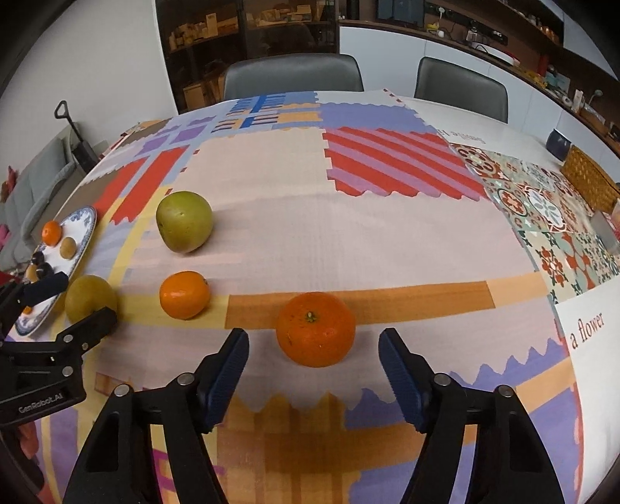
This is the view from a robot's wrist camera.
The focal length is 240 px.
range to the spot at pixel column 201, row 278	14.0 centimetres
est. distance the spot at pixel column 218, row 343 to the spot at pixel column 355, row 120	37.2 centimetres
farther target (the spot at pixel column 368, row 455, the spot at pixel column 283, row 294)	the spot at pixel column 283, row 294
